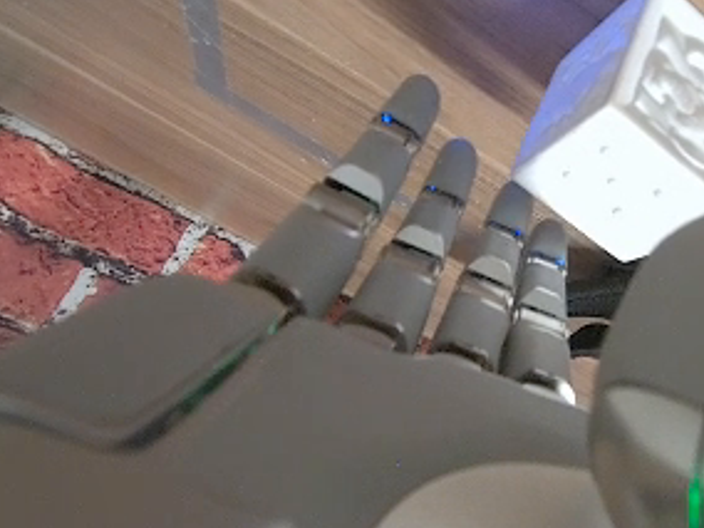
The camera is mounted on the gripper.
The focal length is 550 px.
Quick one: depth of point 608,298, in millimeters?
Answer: about 269 millimetres
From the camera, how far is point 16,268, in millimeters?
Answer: about 586 millimetres
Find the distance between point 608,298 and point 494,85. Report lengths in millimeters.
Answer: about 125 millimetres
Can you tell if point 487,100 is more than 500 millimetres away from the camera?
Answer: no
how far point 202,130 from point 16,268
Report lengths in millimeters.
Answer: about 259 millimetres
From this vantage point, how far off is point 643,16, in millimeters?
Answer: about 128 millimetres
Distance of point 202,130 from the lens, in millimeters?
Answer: about 415 millimetres
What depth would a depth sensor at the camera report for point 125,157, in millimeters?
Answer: about 551 millimetres
